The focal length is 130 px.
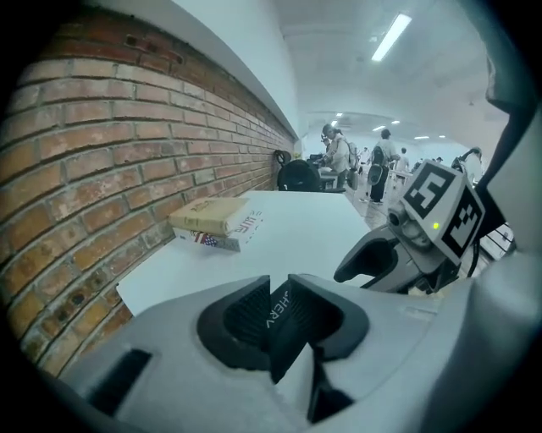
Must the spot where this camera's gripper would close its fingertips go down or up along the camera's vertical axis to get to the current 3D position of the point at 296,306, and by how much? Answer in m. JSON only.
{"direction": "down", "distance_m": 0.022}

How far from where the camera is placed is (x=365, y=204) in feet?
8.630

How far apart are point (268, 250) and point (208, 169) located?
422 millimetres

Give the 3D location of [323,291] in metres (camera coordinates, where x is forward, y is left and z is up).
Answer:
(0.070, -0.031, -0.049)

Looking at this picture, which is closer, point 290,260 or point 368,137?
point 290,260

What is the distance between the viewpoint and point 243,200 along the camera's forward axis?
1.319 ft

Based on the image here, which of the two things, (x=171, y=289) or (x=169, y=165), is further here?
(x=169, y=165)

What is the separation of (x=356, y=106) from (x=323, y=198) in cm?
312.8

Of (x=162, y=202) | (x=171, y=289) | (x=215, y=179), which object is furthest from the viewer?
(x=215, y=179)

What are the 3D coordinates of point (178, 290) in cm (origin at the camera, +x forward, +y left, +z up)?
(19.1, 18.6, -14.8)

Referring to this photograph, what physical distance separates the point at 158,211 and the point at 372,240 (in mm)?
503

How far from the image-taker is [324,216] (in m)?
0.448

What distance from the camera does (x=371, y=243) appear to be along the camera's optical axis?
159 mm

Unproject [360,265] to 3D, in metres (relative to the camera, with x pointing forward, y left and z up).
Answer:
(0.169, -0.133, -0.080)

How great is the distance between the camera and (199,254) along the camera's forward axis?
0.287 meters

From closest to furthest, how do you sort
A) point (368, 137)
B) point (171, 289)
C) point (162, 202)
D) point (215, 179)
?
point (171, 289)
point (162, 202)
point (215, 179)
point (368, 137)

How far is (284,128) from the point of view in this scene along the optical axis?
174.7cm

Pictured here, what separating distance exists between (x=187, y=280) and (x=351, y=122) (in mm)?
5116

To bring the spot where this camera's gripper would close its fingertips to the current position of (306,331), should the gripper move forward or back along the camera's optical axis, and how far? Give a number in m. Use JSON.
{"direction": "back", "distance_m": 0.035}

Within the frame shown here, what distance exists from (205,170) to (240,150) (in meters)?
0.322

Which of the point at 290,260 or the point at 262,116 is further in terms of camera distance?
the point at 262,116

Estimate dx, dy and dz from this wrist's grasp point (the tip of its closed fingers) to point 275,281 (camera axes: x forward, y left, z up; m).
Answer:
(0.114, 0.006, -0.073)

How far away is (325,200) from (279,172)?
442mm

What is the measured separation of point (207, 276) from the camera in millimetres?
228

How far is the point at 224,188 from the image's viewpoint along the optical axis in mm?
606

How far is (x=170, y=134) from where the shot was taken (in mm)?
297

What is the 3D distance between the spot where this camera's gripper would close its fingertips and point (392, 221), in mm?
152
